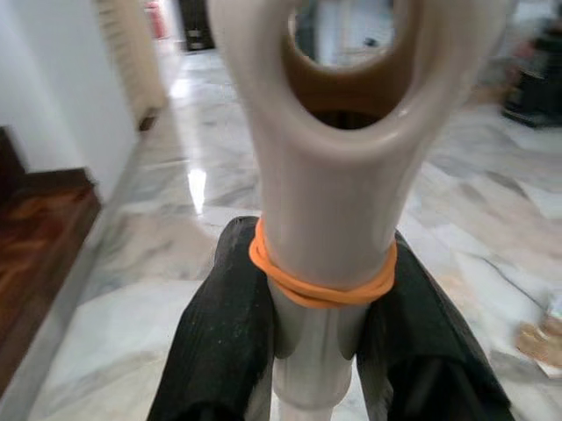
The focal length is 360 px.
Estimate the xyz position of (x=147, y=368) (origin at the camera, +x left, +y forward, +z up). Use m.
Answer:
(0.334, 0.875, -0.390)

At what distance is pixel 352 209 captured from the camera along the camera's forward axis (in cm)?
7.2

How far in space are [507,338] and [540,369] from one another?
0.086 metres

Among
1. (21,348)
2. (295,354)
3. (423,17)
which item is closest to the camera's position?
(423,17)

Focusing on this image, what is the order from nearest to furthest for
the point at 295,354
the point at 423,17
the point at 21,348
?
1. the point at 423,17
2. the point at 295,354
3. the point at 21,348

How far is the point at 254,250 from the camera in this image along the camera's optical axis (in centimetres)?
6.5

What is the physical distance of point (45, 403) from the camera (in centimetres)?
82.8

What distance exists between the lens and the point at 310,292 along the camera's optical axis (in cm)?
6.1

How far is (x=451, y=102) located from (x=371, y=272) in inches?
1.38

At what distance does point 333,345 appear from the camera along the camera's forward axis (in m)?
0.072

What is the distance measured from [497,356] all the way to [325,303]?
980mm

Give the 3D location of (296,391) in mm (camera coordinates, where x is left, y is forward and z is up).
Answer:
(-3, 89, -45)

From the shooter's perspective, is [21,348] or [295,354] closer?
[295,354]

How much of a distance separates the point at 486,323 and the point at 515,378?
0.138 meters

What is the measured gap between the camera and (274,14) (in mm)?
49

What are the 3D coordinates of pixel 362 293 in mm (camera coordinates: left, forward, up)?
(-14, 62, -15)

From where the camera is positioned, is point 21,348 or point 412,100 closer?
point 412,100

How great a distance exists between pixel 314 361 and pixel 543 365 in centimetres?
99.3

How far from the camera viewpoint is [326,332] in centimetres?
6.7

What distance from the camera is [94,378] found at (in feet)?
2.832

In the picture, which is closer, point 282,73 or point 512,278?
point 282,73

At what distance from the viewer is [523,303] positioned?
37.09 inches

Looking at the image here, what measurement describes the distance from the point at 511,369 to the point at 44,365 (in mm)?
1110
